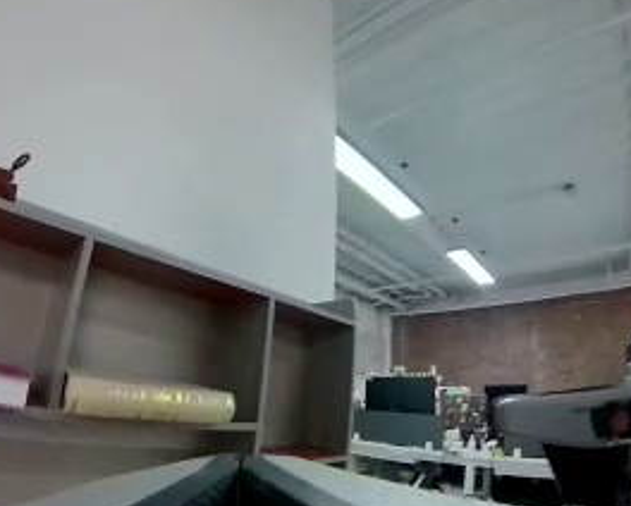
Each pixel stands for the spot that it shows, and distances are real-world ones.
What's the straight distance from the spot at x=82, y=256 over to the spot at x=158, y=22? approximately 0.63 metres
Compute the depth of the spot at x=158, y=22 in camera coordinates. approximately 0.69 metres
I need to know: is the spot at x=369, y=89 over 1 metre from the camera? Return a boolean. true
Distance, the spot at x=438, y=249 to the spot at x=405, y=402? approximately 2.05 metres
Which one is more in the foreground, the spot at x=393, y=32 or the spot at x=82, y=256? the spot at x=82, y=256
